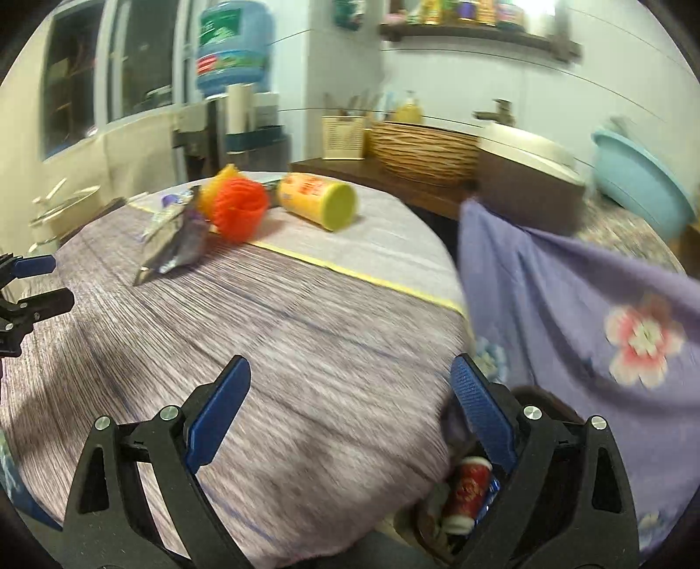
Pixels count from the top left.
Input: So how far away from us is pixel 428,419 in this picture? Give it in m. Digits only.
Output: 0.166
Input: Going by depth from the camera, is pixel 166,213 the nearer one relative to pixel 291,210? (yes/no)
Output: Yes.
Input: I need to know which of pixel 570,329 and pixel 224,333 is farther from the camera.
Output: pixel 570,329
